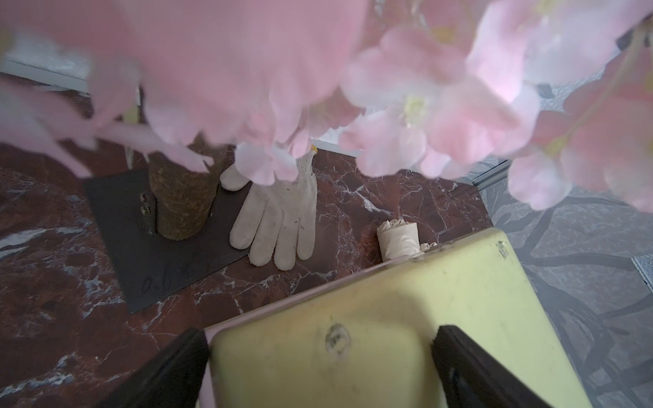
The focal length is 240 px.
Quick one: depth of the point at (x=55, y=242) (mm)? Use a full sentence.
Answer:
The camera depth at the point at (x=55, y=242) is 221 millimetres.
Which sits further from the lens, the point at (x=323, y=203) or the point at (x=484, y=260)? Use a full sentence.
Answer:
Looking at the point at (x=484, y=260) and the point at (x=323, y=203), the one further back is the point at (x=323, y=203).
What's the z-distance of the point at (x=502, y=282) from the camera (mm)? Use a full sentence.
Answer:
The camera is separated from the point at (x=502, y=282) by 143 millimetres.
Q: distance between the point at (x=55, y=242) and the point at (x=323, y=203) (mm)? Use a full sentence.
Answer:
Measured point to point, the point at (x=55, y=242) and the point at (x=323, y=203) are 312 millimetres apart.
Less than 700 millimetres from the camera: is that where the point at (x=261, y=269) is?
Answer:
Yes
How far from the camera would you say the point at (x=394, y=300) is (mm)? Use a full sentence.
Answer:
In camera coordinates, the point at (x=394, y=300) has a depth of 96 millimetres.
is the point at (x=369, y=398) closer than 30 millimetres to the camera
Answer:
No
